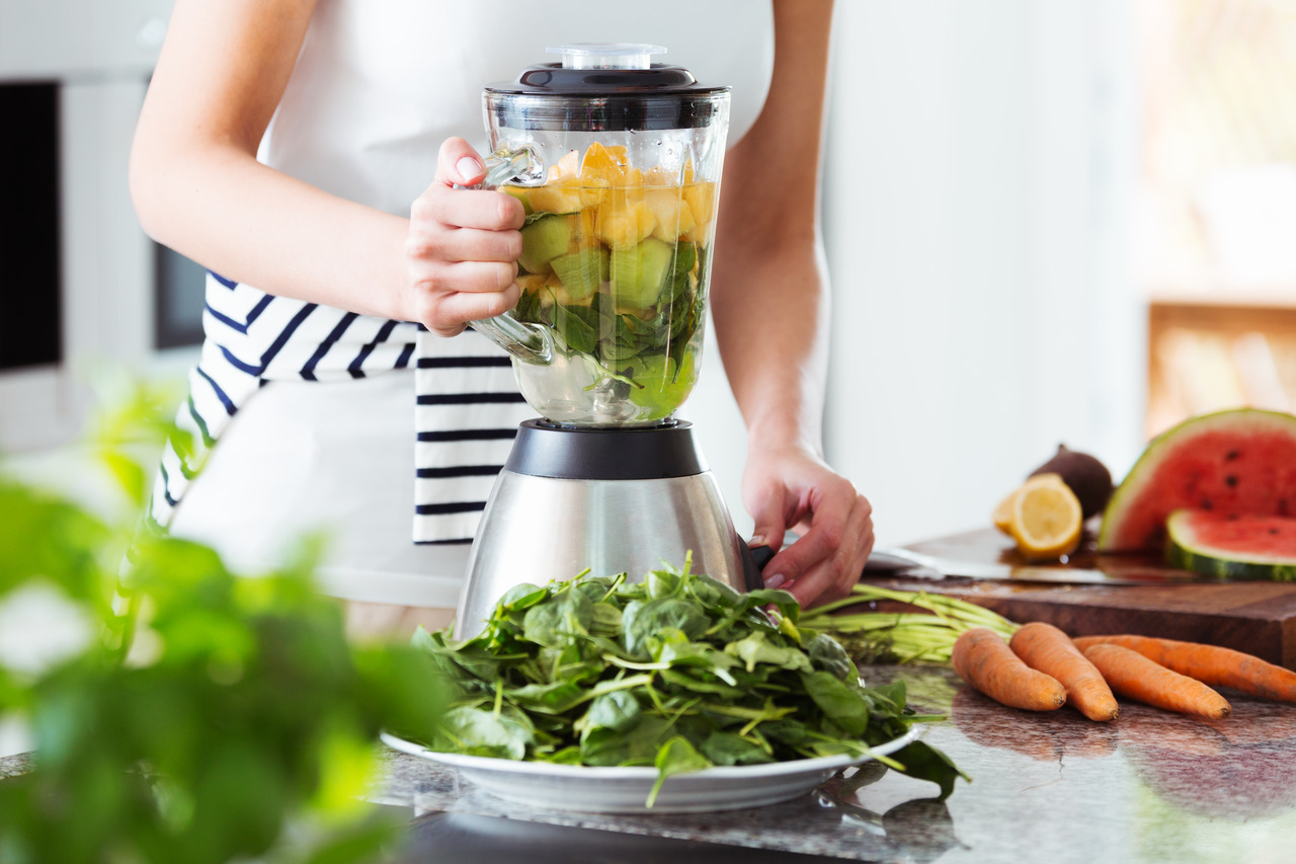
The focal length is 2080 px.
* **straight-line distance the white plate located at 642,781 to the carrot located at 1155,683:** 43.8 centimetres
* **measured distance the blender located at 605,324 to the spot at pixel 808,87:** 57.1 centimetres
* **the white plate distance to camera:** 106.2 centimetres
* **Distance (the blender lid located at 604,92, the pile of spinach leaves located at 662,682):** 33.8 centimetres
* **straight-line distance the spot at pixel 660,201 to the spot at pixel 636,116:** 5.1 centimetres
* **the pile of spinach leaves depth:** 108.1 centimetres
